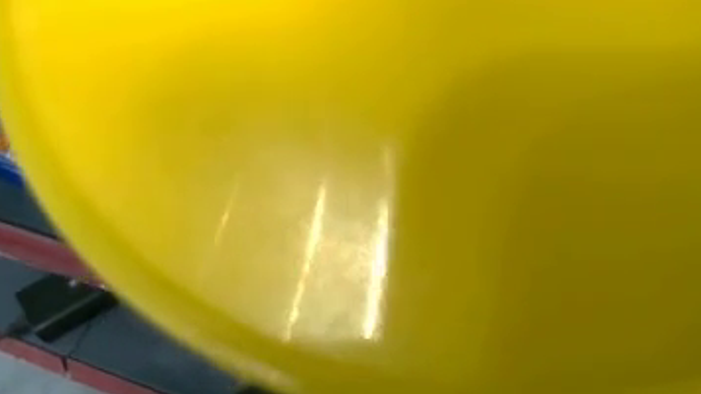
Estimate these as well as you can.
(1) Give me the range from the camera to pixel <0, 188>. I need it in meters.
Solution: 0.82 m.
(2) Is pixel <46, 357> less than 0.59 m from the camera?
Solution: No.
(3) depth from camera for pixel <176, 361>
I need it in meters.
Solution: 1.11 m.
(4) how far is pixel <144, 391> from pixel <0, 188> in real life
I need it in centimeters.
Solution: 44 cm.
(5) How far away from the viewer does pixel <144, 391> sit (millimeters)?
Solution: 1103 mm.
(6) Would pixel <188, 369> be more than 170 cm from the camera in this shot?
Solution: No.
